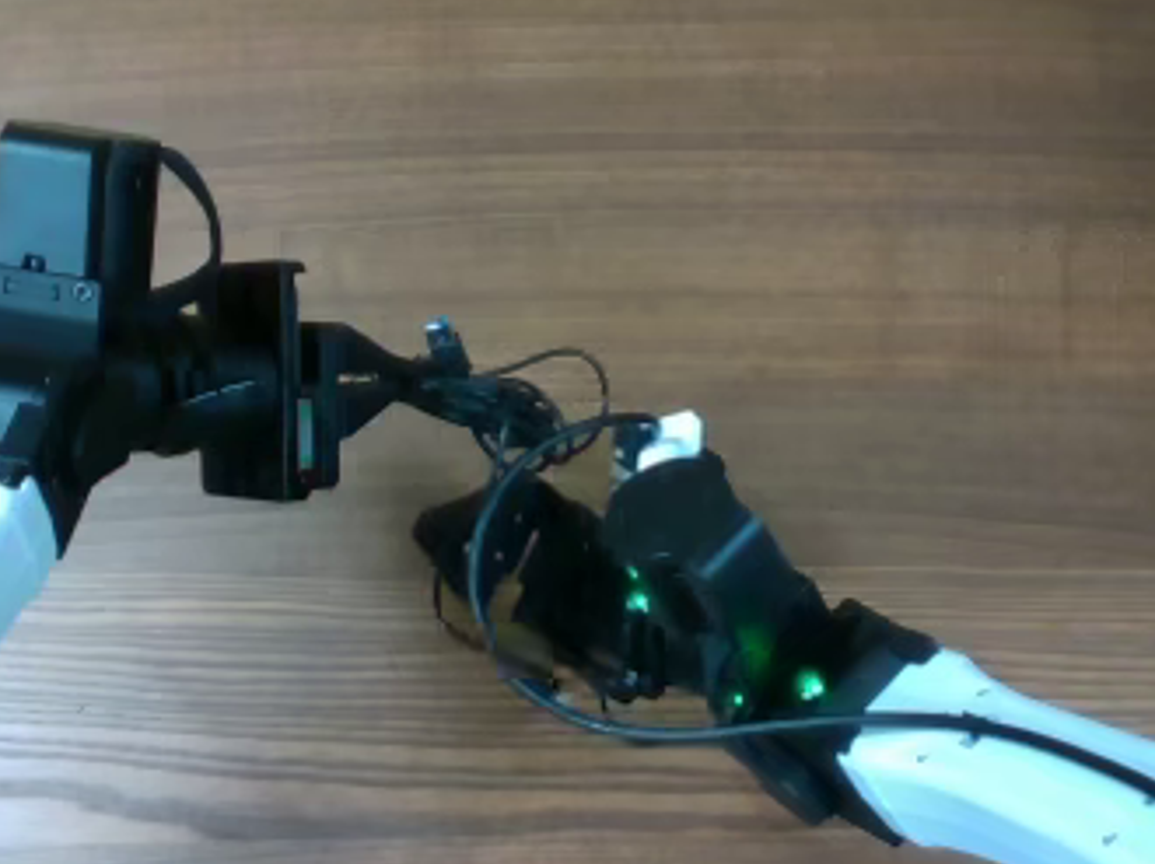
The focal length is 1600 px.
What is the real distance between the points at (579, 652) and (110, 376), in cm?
29.3
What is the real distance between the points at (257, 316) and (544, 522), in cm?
18.0
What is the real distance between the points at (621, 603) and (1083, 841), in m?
0.275
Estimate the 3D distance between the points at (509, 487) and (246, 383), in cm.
15.9
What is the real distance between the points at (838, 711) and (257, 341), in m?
0.279
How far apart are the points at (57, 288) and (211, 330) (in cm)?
8.6
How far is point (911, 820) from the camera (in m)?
0.610
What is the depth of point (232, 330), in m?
0.657
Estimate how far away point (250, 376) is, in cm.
65.2
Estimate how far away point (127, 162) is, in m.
0.591
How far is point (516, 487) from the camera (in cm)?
75.6
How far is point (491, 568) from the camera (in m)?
0.755
